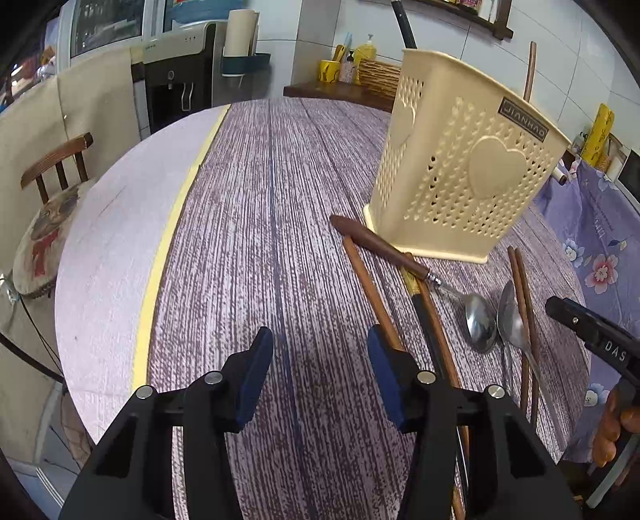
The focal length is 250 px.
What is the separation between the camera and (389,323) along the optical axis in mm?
150

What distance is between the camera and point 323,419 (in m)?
0.11

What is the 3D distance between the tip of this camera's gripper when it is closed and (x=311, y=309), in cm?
2.7

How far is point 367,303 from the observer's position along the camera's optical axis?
164 millimetres

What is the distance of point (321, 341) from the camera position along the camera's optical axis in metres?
0.14

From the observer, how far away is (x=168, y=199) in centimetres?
20.3

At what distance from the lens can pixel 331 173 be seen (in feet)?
0.88

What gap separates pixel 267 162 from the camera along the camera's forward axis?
0.26m

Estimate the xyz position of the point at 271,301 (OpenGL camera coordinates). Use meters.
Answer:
(-0.032, -0.021, -0.154)

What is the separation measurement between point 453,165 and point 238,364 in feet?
0.53

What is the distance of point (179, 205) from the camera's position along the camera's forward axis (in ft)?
0.66

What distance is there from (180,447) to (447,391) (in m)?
0.13

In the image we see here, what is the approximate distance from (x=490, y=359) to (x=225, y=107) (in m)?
0.58

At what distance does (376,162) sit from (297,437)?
1.049 feet

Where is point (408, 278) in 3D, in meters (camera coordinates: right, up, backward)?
(0.066, -0.008, -0.177)

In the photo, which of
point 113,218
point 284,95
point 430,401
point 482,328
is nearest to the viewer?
point 430,401

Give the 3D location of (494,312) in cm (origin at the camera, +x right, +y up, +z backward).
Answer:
(15.1, -3.9, -17.3)

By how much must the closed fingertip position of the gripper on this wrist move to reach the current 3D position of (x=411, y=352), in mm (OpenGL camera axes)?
(59, -19, -13)

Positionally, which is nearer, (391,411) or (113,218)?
(391,411)

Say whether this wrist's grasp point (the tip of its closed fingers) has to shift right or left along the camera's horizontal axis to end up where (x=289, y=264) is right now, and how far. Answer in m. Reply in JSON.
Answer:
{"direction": "left", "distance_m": 0.022}

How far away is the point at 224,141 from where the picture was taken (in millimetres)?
297

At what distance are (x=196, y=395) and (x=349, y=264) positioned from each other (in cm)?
14.1

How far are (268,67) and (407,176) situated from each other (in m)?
0.89

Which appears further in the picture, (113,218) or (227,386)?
(113,218)

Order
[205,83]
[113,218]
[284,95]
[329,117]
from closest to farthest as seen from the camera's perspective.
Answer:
[113,218] < [329,117] < [205,83] < [284,95]

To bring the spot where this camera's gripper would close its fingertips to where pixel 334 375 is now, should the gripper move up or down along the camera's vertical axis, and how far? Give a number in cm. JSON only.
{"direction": "down", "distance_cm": 2.6}

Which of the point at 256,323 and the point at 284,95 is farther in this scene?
the point at 284,95
